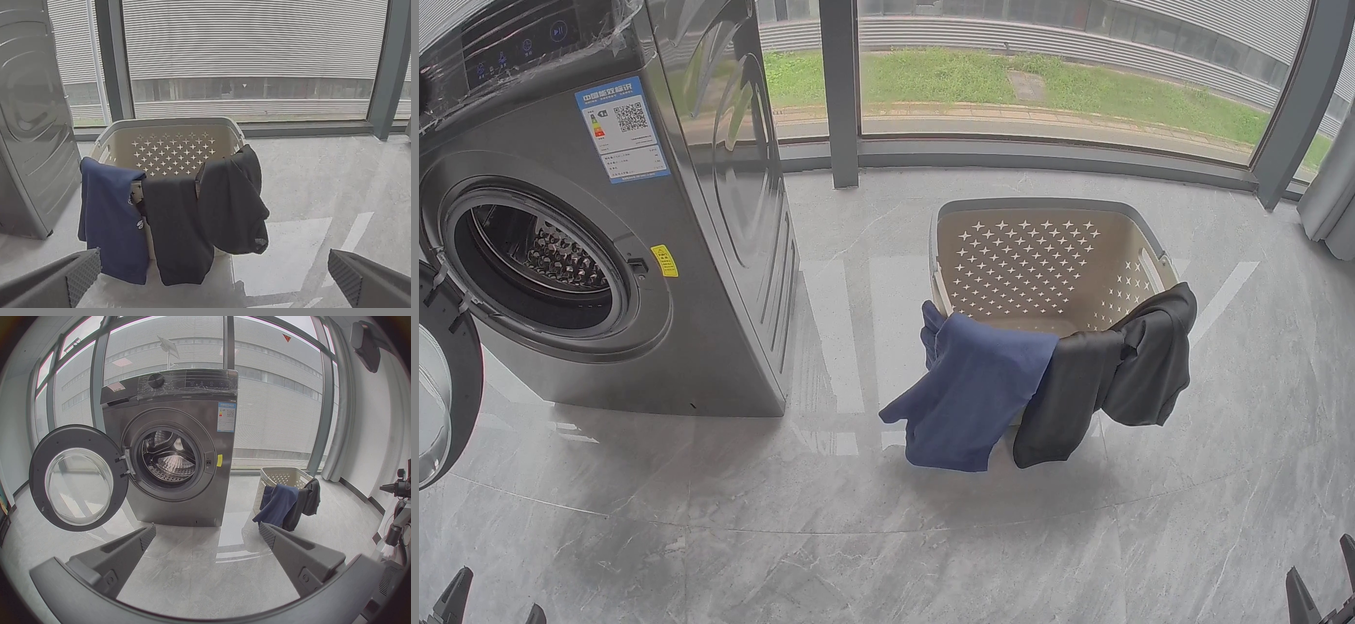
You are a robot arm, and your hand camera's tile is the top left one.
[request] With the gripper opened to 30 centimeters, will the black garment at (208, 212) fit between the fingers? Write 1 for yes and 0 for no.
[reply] 1
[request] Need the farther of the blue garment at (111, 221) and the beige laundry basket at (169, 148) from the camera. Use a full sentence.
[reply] Between the blue garment at (111, 221) and the beige laundry basket at (169, 148), the greater distance from the camera belongs to the beige laundry basket.
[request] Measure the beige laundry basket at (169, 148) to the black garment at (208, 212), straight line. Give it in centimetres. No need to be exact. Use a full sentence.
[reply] The direct distance between the beige laundry basket at (169, 148) and the black garment at (208, 212) works out to 30 centimeters.
